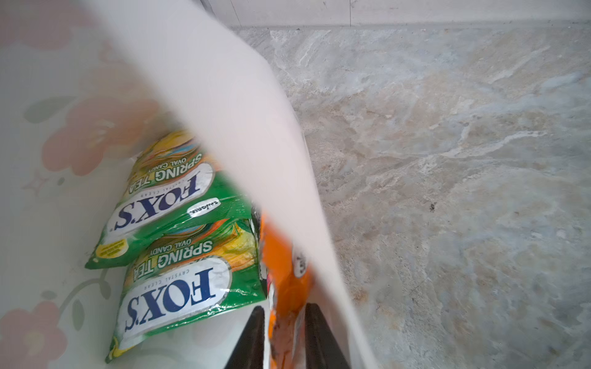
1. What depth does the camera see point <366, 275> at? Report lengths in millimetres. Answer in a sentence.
The distance from the camera to point <366, 275> is 211 millimetres.
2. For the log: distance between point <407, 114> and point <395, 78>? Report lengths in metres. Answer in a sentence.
The vector from point <407, 114> to point <395, 78> has a length of 0.07 metres.
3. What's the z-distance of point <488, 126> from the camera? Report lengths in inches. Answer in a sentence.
From where the picture was taken, point <488, 126> is about 9 inches away.
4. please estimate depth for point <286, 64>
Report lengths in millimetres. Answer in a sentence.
Point <286, 64> has a depth from the camera of 398 millimetres.
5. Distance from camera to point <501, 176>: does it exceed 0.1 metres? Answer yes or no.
yes
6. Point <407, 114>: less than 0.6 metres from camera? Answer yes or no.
yes
